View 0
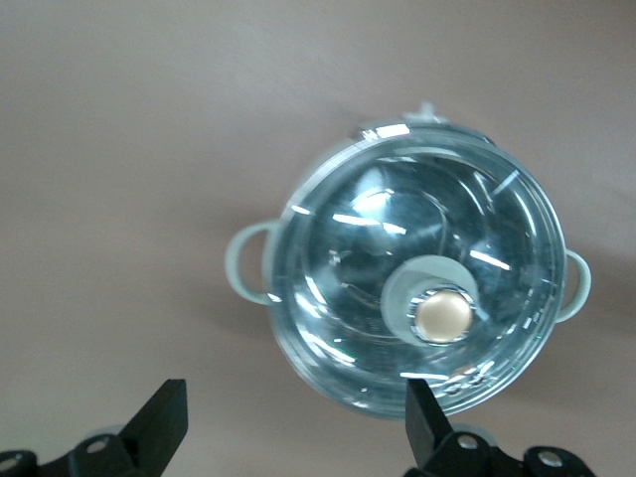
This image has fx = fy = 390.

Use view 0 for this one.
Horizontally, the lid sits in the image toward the right.
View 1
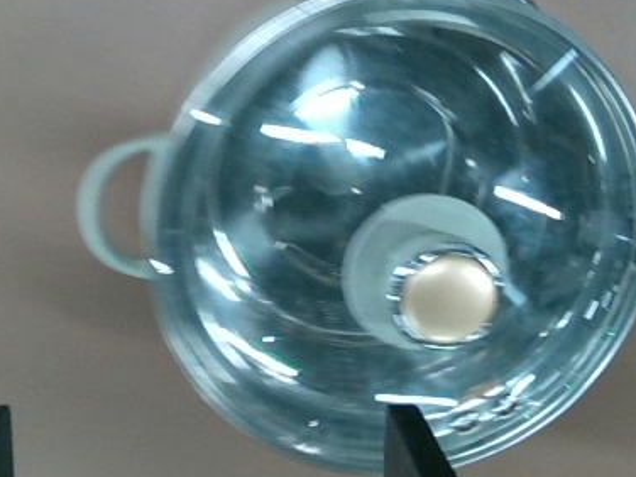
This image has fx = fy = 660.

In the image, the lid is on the right.
